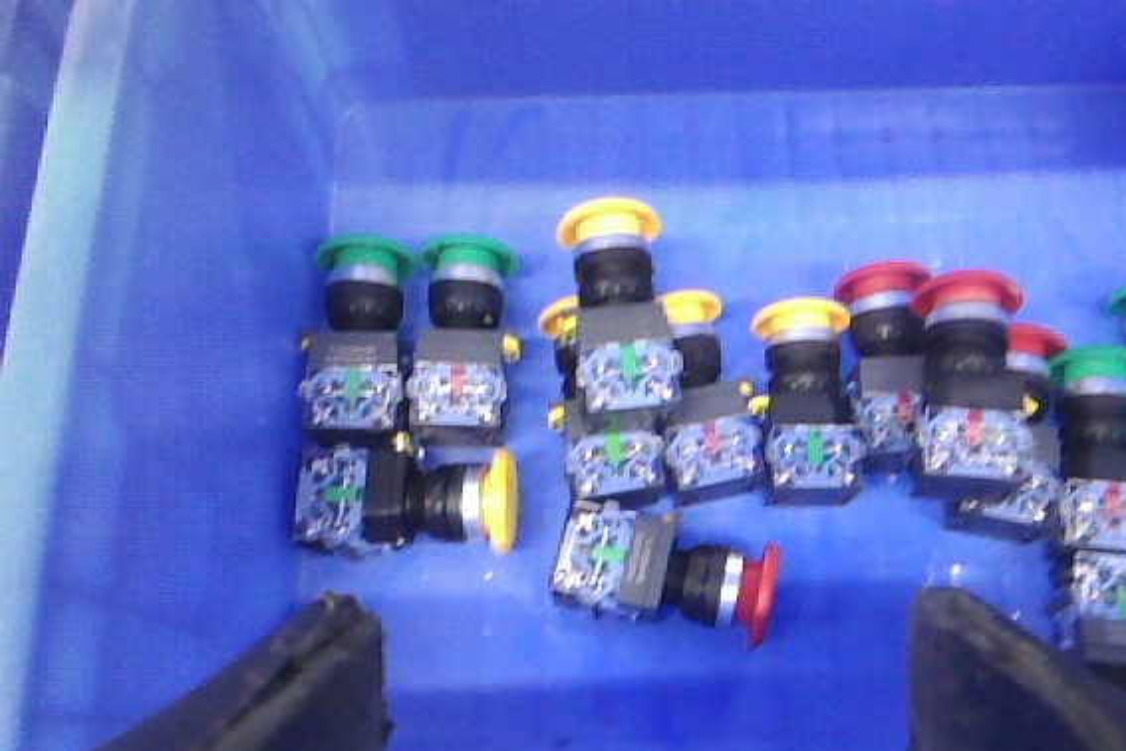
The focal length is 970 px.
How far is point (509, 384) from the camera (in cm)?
38.5
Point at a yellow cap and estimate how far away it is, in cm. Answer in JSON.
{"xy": [616, 213], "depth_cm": 34.8}
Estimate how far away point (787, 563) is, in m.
0.369
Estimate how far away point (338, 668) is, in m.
0.094
